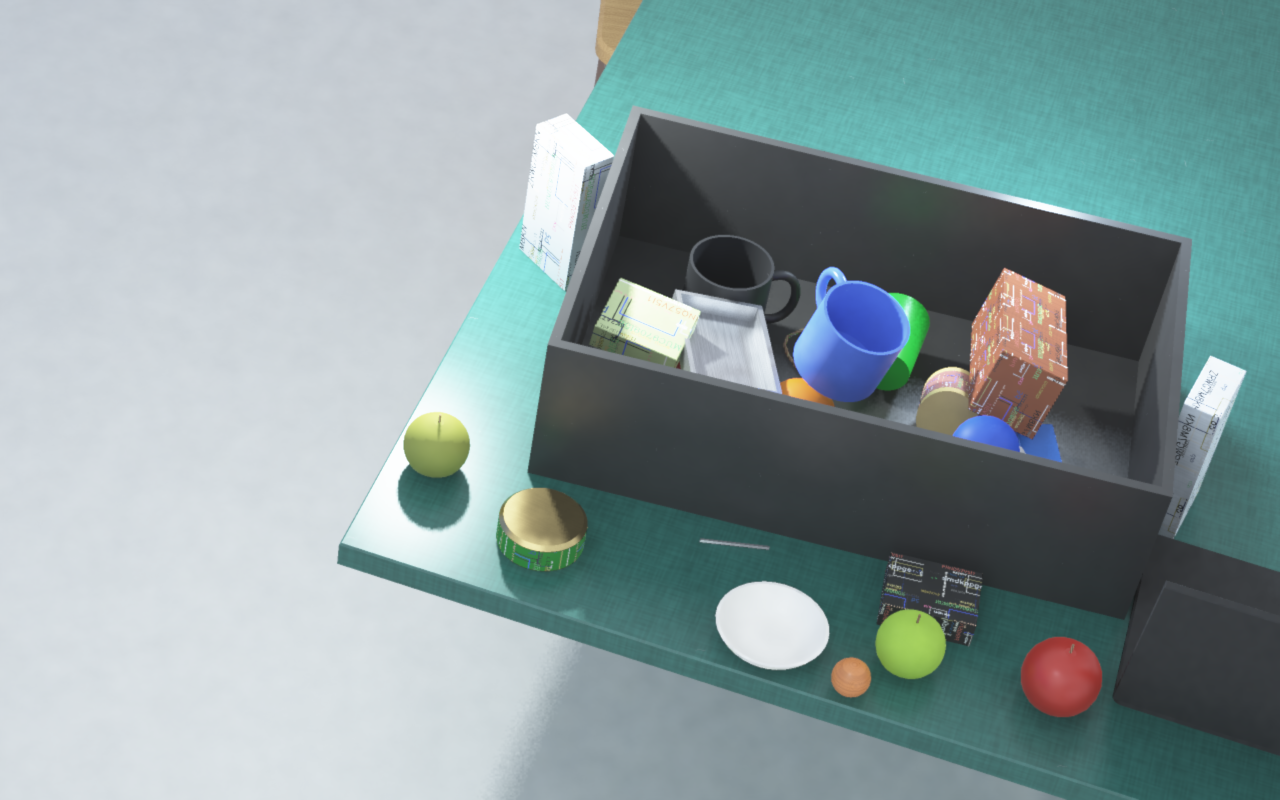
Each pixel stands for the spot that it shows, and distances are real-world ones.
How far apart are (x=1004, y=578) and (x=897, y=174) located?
0.460m

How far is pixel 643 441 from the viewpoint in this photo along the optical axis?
256.4 cm

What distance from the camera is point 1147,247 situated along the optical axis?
2.776 meters

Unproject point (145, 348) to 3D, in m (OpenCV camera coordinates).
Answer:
(-0.688, -0.072, 3.705)

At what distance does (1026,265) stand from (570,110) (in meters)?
1.550

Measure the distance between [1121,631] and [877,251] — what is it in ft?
1.691

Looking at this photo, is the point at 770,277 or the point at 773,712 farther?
the point at 773,712

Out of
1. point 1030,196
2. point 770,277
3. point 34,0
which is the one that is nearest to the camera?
point 770,277

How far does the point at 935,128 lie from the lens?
10.307 ft

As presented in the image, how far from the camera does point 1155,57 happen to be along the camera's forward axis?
3.318m

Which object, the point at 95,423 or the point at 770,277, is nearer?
the point at 770,277

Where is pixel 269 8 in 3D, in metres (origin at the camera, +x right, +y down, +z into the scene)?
(-0.603, -0.637, 4.334)

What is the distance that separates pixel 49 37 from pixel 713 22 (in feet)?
4.602

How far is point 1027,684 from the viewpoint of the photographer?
2460mm

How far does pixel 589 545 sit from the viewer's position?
2561 mm

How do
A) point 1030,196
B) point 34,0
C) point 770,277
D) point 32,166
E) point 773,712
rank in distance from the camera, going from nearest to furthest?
1. point 770,277
2. point 1030,196
3. point 773,712
4. point 32,166
5. point 34,0

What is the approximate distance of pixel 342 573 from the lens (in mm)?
3449

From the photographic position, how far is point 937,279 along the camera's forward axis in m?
2.858

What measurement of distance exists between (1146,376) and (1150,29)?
29.10 inches

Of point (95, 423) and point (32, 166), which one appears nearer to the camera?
point (95, 423)

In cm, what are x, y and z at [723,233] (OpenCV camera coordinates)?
(9.0, -18.0, 287.6)

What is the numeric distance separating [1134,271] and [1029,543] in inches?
15.66

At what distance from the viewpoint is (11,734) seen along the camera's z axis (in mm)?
3183
